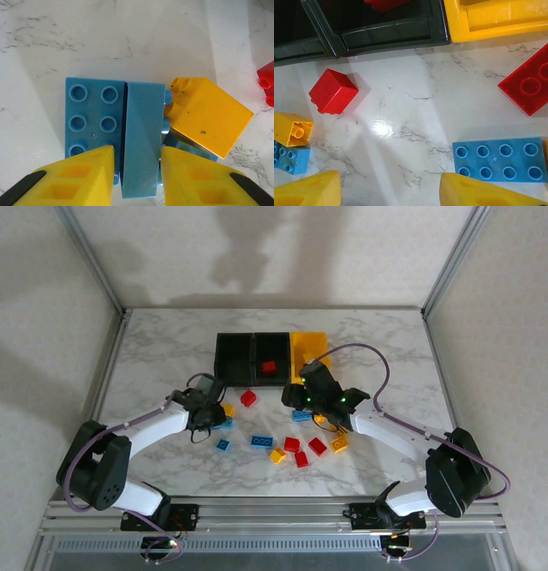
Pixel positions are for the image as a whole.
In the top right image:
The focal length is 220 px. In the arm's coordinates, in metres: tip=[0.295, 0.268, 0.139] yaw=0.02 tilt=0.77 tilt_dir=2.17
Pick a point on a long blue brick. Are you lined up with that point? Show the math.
Long blue brick: pixel (499, 161)
Where the gripper would land if lowered straight down: (451, 162)
Offset right in the picture ≈ 0.036 m
Offset up in the picture ≈ 0.002 m
Picture right, in the arm's axes = (cos(yaw), sin(yaw)) = (cos(0.02), sin(0.02)) = (1.000, 0.020)
Picture up, in the arm's axes = (-sin(yaw), cos(yaw)) = (-0.020, 1.000)
Move = offset right × picture right + offset up × picture up = 0.036 × (1.000, 0.020) + 0.002 × (-0.020, 1.000) = (0.036, 0.003) m
Goal = tip + move = (0.295, 0.268) + (0.036, 0.003) = (0.331, 0.271) m
Length of the move = √(0.036² + 0.003²) = 0.036 m
Lined up (within 0.02 m)? 0.036 ≥ 0.02, so no
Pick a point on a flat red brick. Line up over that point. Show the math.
Flat red brick: pixel (533, 78)
Where the gripper would land if lowered straight down: (451, 162)
Offset right in the picture ≈ 0.064 m
Offset up in the picture ≈ 0.062 m
Picture right, in the arm's axes = (cos(yaw), sin(yaw)) = (cos(0.02), sin(0.02)) = (1.000, 0.020)
Picture up, in the arm's axes = (-sin(yaw), cos(yaw)) = (-0.020, 1.000)
Move = offset right × picture right + offset up × picture up = 0.064 × (1.000, 0.020) + 0.062 × (-0.020, 1.000) = (0.063, 0.063) m
Goal = tip + move = (0.295, 0.268) + (0.063, 0.063) = (0.358, 0.331) m
Length of the move = √(0.063² + 0.063²) = 0.089 m
Already lined up (within 0.02 m)? 0.089 ≥ 0.02, so no
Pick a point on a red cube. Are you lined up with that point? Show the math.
Red cube: pixel (334, 91)
Where the gripper would land if lowered straight down: (451, 162)
Offset right in the picture ≈ -0.117 m
Offset up in the picture ≈ 0.068 m
Picture right, in the arm's axes = (cos(yaw), sin(yaw)) = (cos(0.02), sin(0.02)) = (1.000, 0.020)
Picture up, in the arm's axes = (-sin(yaw), cos(yaw)) = (-0.020, 1.000)
Move = offset right × picture right + offset up × picture up = -0.117 × (1.000, 0.020) + 0.068 × (-0.020, 1.000) = (-0.118, 0.066) m
Goal = tip + move = (0.295, 0.268) + (-0.118, 0.066) = (0.177, 0.334) m
Length of the move = √((-0.118)² + 0.066²) = 0.135 m
Lined up (within 0.02 m)? 0.135 ≥ 0.02, so no
